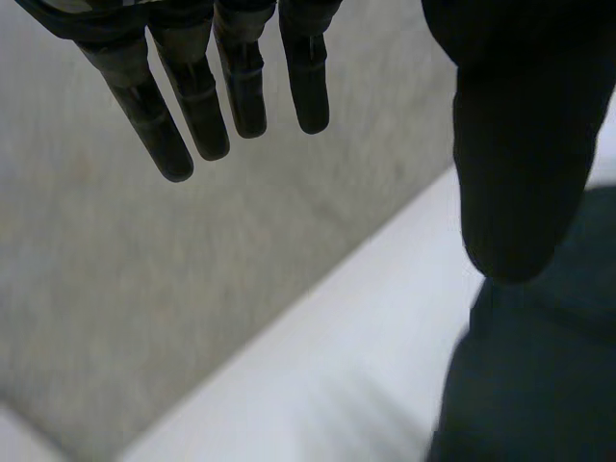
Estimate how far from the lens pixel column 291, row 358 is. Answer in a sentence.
The camera is separated from pixel column 291, row 358 by 58.9 centimeters.
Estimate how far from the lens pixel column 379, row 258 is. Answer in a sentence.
The camera is separated from pixel column 379, row 258 by 68.7 centimeters.
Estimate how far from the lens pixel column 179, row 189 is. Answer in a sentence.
The camera is separated from pixel column 179, row 189 by 64.3 centimeters.
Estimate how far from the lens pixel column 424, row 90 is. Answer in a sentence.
The camera is separated from pixel column 424, row 90 by 78.9 centimeters.
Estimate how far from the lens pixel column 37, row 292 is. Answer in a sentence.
The camera is separated from pixel column 37, row 292 by 58.4 centimeters.
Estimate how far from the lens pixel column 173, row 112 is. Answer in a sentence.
The camera is separated from pixel column 173, row 112 by 62.9 centimeters.
